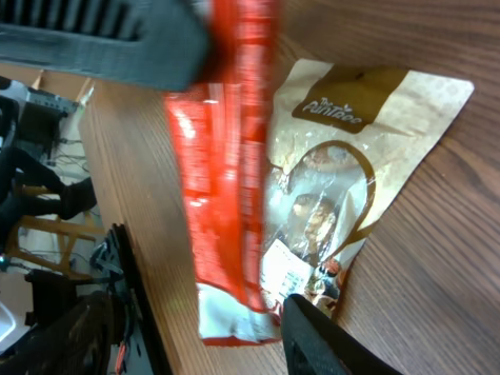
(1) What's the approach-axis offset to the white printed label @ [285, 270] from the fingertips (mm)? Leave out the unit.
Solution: 146
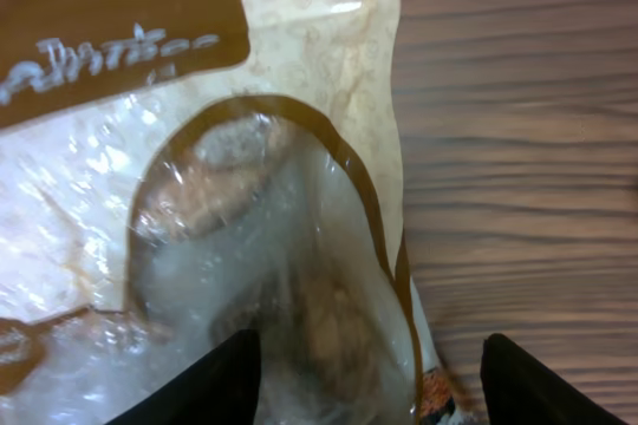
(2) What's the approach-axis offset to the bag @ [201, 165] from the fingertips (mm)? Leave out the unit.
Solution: 40
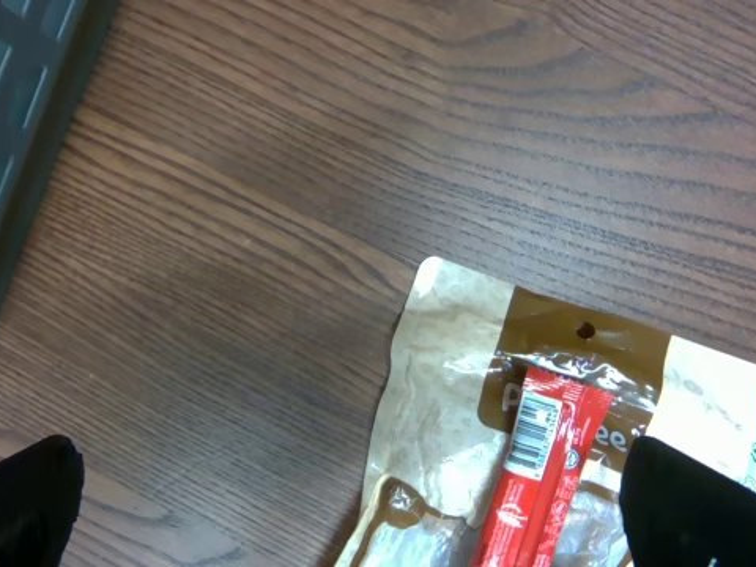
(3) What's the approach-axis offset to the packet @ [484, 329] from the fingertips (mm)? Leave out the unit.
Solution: 133
